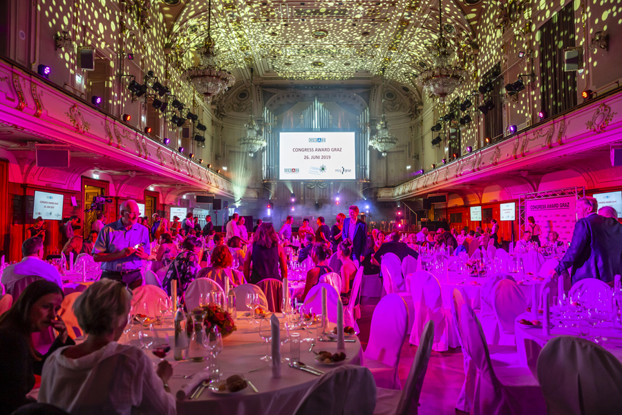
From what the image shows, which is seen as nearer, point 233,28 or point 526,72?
point 526,72

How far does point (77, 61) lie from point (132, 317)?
28.8 feet

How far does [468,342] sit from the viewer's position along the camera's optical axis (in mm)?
2406

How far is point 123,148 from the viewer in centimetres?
891

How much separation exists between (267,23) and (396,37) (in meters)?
5.13

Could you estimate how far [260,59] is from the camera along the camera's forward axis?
1800cm

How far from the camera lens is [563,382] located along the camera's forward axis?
1738 millimetres

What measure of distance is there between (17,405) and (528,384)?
2602mm

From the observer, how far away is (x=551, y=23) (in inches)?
397

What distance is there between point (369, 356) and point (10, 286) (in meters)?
3.28

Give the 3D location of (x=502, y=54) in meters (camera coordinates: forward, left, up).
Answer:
(12.23, -5.98, 4.78)

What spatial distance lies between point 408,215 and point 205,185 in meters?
10.5

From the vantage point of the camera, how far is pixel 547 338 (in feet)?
7.67

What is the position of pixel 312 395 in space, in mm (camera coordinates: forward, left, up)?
(1272, -3, -612)

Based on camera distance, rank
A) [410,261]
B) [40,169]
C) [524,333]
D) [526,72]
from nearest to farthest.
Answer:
[524,333]
[410,261]
[40,169]
[526,72]

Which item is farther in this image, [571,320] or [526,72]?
[526,72]

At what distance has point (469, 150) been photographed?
12391mm

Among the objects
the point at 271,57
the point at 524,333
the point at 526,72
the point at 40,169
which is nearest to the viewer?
the point at 524,333

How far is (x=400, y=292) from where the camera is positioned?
17.7ft

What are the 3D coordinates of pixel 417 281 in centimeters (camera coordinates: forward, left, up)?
(454, -124, -85)

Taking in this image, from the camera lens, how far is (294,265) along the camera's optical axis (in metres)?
5.60

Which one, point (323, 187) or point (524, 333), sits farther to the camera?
point (323, 187)

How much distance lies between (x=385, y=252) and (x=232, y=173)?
53.0 ft
